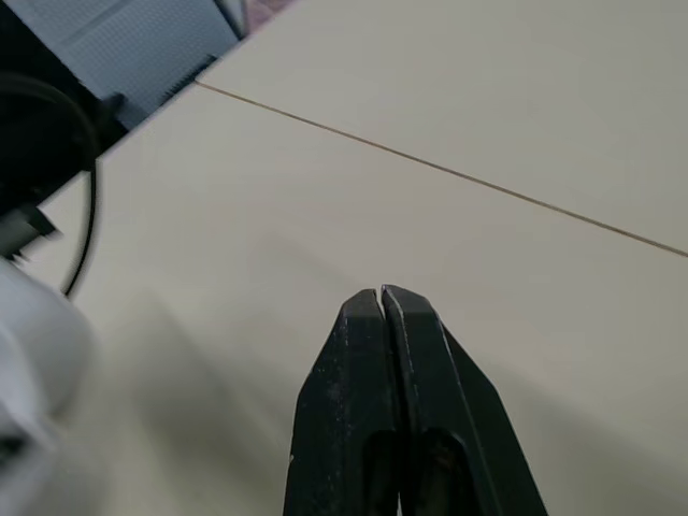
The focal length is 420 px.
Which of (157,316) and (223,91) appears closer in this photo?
(157,316)

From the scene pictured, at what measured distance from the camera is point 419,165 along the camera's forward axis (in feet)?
0.95

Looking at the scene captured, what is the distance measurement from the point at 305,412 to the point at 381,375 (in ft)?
0.04

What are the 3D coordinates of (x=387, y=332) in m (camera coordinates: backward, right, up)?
(-0.074, 0.008, -0.013)

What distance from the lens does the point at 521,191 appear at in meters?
0.24

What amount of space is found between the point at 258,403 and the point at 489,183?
18.4 cm

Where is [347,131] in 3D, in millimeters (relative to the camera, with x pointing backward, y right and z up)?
(-357, 3, 110)

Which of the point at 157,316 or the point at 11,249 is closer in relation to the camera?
the point at 11,249

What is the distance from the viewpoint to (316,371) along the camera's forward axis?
0.227 ft

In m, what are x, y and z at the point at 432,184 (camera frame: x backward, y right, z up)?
(-0.272, 0.058, 0.050)

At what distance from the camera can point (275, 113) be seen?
1.445 feet

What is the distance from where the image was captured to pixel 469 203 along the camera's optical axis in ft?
0.81

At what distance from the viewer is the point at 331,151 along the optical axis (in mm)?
348

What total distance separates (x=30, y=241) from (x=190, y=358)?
0.454 ft

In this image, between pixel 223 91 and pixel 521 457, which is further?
pixel 223 91

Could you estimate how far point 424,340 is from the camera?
0.07 metres

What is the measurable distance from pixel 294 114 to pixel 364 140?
0.387ft

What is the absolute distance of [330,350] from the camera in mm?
72

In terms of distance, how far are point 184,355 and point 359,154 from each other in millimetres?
194

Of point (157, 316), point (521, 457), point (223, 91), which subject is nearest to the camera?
point (521, 457)

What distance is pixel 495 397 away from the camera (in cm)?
6.4

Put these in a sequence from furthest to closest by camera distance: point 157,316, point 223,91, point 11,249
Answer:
1. point 223,91
2. point 157,316
3. point 11,249
